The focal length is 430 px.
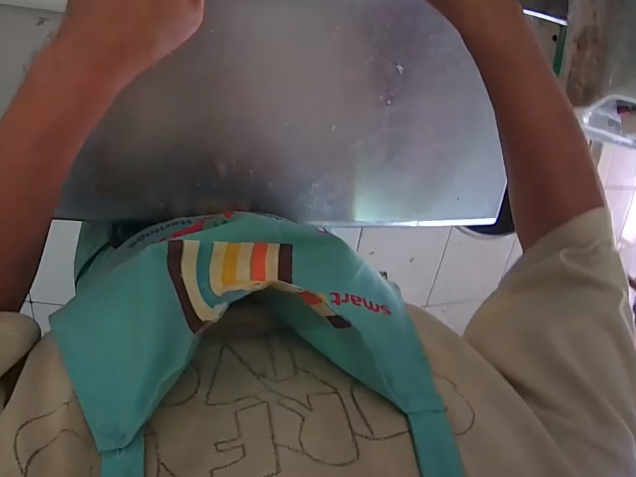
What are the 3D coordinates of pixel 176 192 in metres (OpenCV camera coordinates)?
(-0.135, -0.043, 0.396)

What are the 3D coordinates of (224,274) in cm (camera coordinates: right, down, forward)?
(-6.7, 2.7, 30.9)

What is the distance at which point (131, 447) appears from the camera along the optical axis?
6.79 inches

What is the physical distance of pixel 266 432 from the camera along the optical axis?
207mm

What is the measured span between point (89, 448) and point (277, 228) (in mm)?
203

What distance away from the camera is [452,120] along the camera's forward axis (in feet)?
1.407

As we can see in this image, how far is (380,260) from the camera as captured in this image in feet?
5.700

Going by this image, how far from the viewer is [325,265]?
1.046 feet

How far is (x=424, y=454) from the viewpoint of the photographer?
0.661 feet

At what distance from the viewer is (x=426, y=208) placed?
0.473 m

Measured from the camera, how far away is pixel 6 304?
0.768 feet

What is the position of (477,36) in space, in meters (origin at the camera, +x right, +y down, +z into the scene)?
(0.123, -0.134, 0.271)

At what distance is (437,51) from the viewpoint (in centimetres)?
38.9
